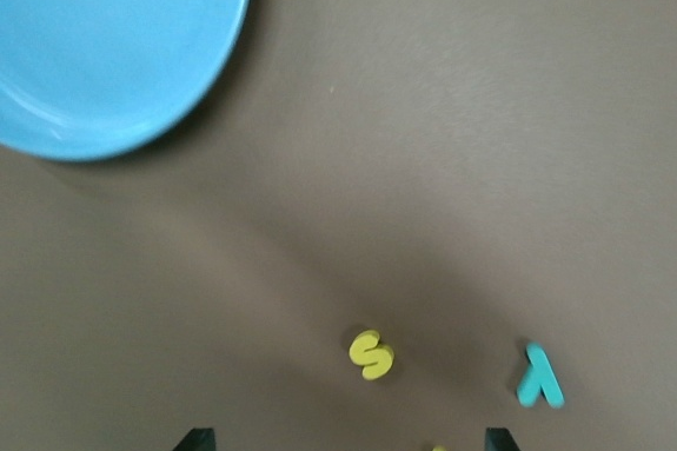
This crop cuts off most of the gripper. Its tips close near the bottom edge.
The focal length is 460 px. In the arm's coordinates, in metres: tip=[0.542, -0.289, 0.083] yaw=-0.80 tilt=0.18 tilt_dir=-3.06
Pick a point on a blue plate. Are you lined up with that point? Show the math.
Blue plate: at (108, 59)
Going straight down, the gripper lands at: (379, 343)
Error right in the picture ~ -0.135 m
Error up in the picture ~ 0.151 m
Picture right, in the arm's axes = (cos(yaw), sin(yaw)) = (cos(-0.80), sin(-0.80)) = (0.697, -0.717)
Picture up, in the arm's axes = (-sin(yaw), cos(yaw)) = (0.717, 0.697)
Move = error right * picture right + error up * picture up = -0.135 * (0.697, -0.717) + 0.151 * (0.717, 0.697) = (0.014, 0.202) m
New position = tip + move = (0.542, -0.289) + (0.014, 0.202) = (0.556, -0.087) m
Length of the move = sqrt(0.014**2 + 0.202**2) = 0.202 m
Lined up (within 0.02 m)? 0.202 >= 0.02, so no
